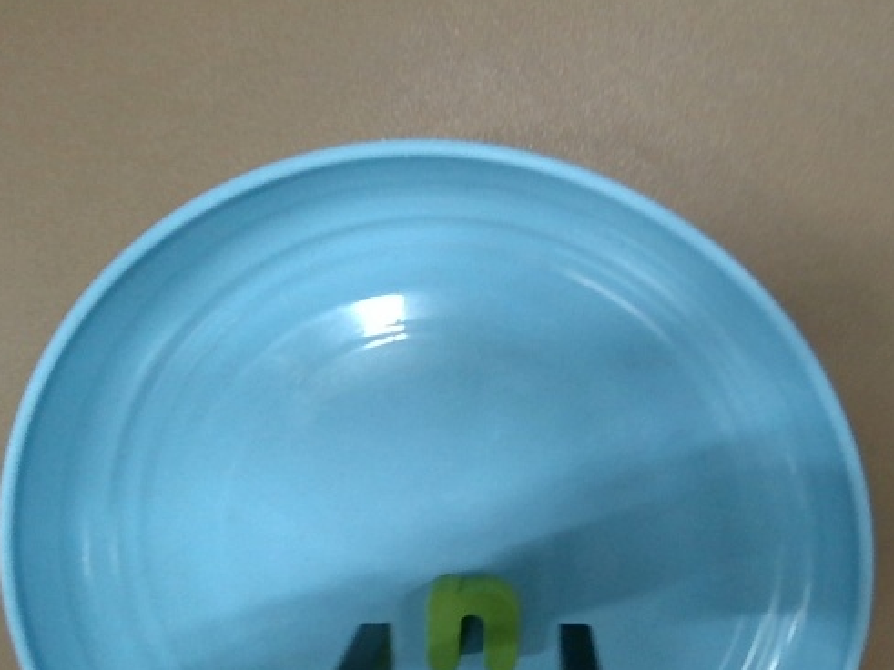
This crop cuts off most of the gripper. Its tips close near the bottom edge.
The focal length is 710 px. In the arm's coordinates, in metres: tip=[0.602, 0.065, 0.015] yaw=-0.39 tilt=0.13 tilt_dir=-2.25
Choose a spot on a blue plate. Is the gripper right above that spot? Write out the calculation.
Blue plate: pixel (385, 368)
Spot straight below the gripper: (476, 639)
Offset right in the picture ≈ -0.021 m
Offset up in the picture ≈ 0.066 m
Picture right, in the arm's axes = (cos(yaw), sin(yaw)) = (cos(-0.39), sin(-0.39)) = (0.925, -0.380)
Picture up, in the arm's axes = (-sin(yaw), cos(yaw)) = (0.380, 0.925)
Move = offset right * picture right + offset up * picture up = -0.021 * (0.925, -0.380) + 0.066 * (0.380, 0.925) = (0.006, 0.069) m
New position = tip + move = (0.602, 0.065) + (0.006, 0.069) = (0.608, 0.134) m
Distance to move = sqrt(0.006^2 + 0.069^2) = 0.069 m
Lined up (within 0.02 m)? 0.069 >= 0.02, so no
